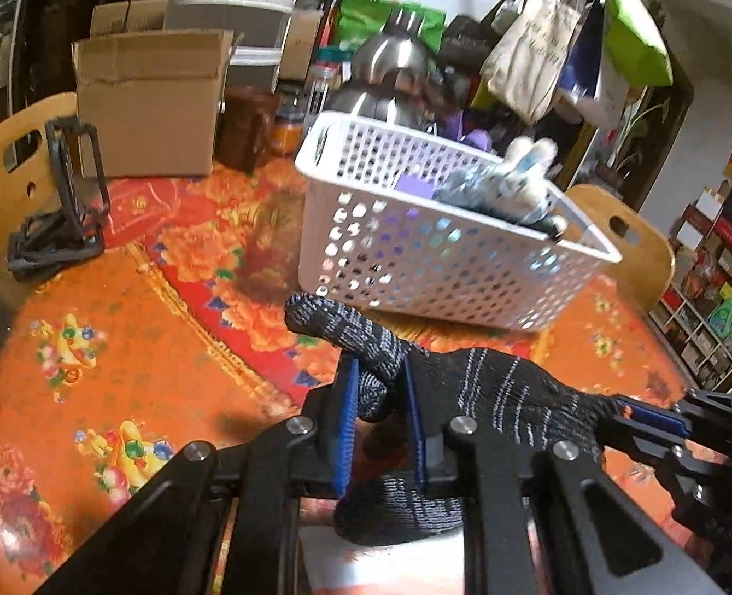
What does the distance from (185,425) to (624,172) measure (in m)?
2.599

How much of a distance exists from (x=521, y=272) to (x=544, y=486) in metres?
0.221

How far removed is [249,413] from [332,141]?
301mm

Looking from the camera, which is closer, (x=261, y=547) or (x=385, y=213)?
(x=261, y=547)

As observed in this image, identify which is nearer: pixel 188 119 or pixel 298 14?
pixel 188 119

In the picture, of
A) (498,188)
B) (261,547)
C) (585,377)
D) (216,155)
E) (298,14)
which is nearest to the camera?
(261,547)

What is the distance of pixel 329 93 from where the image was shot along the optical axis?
1.780 feet

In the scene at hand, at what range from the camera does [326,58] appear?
34.40 inches

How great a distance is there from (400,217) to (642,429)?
19.7cm

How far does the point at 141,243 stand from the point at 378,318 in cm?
25.3

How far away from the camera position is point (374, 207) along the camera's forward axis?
0.215 m

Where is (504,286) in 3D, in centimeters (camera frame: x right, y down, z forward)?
(11.8, -0.8, 27.0)

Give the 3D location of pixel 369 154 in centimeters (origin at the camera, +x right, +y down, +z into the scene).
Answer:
(0.4, -17.2, 37.9)

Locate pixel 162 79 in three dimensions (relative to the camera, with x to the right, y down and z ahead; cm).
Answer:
(-25.1, -25.5, 28.6)

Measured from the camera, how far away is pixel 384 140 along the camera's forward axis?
370mm

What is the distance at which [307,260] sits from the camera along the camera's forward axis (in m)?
0.258

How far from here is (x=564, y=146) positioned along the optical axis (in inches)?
35.92

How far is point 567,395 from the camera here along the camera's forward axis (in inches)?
5.59

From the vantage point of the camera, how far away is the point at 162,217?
0.324 metres

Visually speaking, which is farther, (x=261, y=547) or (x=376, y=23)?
(x=376, y=23)

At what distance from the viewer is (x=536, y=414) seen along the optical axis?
13.4cm

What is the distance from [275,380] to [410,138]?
12.21 inches

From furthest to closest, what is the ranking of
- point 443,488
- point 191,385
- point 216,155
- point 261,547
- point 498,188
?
point 216,155
point 498,188
point 191,385
point 443,488
point 261,547
